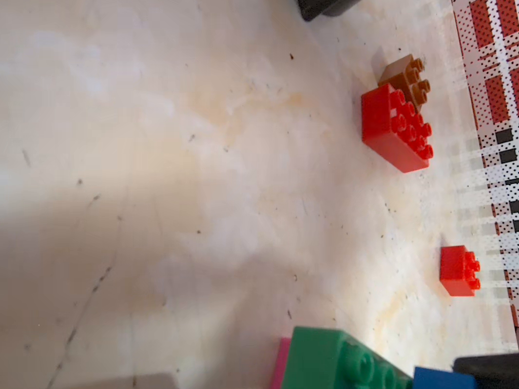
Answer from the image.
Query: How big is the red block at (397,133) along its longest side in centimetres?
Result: about 6.8cm
